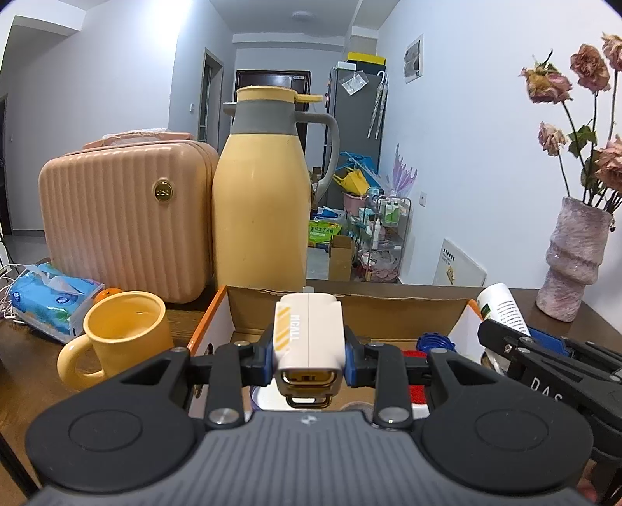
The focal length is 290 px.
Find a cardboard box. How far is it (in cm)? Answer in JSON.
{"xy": [350, 308], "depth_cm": 35.4}
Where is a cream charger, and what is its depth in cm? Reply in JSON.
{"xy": [309, 335], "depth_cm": 12.2}
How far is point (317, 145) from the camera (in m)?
4.07
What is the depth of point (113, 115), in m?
2.04
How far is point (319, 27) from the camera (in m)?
3.10
